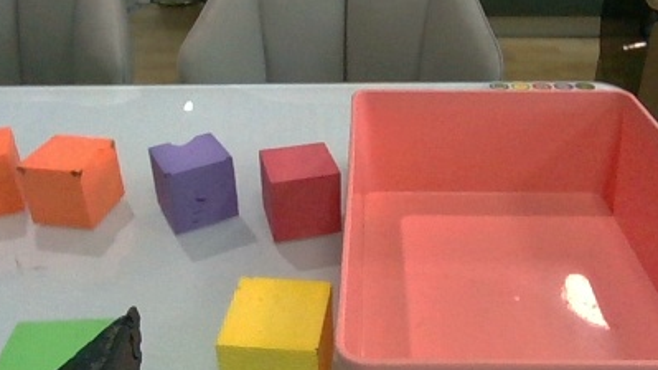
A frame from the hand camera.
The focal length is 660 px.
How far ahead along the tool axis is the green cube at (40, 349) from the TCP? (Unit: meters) 0.194 metres
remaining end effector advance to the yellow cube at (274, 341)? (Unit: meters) 0.202 metres
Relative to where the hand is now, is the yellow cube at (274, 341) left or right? Left
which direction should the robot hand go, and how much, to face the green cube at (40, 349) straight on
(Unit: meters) Left 0.174 metres and down 0.199 metres
